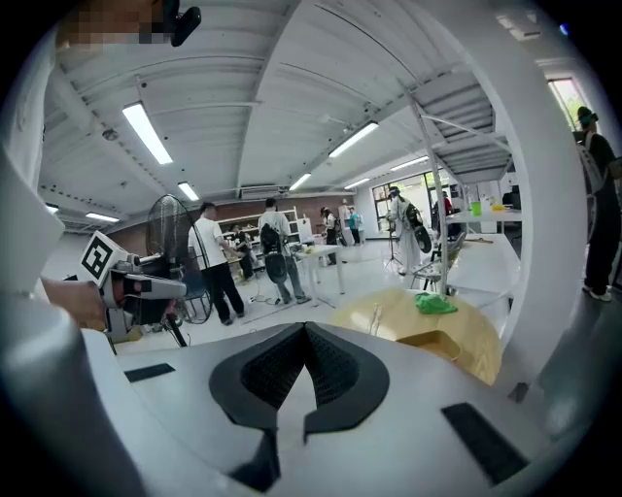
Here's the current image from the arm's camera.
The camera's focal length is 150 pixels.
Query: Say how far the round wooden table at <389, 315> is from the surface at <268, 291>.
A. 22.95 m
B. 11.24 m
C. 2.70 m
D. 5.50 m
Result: C
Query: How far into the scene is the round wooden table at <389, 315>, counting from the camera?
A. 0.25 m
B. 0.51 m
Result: B
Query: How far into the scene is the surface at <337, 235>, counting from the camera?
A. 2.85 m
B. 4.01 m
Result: B
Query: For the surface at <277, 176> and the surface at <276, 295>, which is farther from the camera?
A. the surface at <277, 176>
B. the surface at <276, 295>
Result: A
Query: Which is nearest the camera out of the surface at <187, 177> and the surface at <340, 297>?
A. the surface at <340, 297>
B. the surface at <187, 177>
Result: A
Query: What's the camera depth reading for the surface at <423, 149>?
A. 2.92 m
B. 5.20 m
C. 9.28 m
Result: A
